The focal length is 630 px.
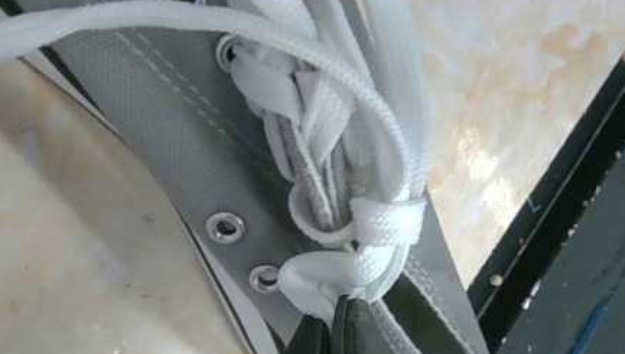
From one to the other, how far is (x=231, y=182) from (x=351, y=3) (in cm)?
4.7

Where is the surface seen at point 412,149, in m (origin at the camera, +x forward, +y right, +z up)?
(0.133, 0.021, 0.006)

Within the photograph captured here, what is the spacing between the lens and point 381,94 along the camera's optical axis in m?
0.136

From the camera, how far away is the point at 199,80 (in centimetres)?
13.5

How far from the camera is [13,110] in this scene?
15.3 centimetres

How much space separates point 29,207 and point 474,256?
0.600ft

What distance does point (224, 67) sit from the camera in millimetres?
135

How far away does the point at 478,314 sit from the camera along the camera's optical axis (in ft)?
0.956

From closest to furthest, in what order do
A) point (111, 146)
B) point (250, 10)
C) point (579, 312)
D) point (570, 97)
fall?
point (250, 10)
point (111, 146)
point (570, 97)
point (579, 312)

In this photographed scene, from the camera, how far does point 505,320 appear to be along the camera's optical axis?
11.58 inches

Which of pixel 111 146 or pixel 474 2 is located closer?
pixel 111 146

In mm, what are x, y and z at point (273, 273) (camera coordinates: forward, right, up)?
(153, -10, -24)

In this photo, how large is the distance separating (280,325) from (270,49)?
7.2 centimetres

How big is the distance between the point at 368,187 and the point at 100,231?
0.077 metres

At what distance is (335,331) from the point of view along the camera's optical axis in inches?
4.80

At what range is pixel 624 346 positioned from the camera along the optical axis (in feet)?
1.187

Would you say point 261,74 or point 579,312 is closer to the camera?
point 261,74

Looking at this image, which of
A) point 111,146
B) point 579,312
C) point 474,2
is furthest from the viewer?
point 579,312

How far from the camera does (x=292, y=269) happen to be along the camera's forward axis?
0.456ft

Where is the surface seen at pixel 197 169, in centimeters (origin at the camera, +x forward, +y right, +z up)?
(14.0, -2.5, 0.1)

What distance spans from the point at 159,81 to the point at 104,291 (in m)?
0.069

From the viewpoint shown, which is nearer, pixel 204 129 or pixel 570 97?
pixel 204 129

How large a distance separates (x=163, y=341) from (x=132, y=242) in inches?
1.29
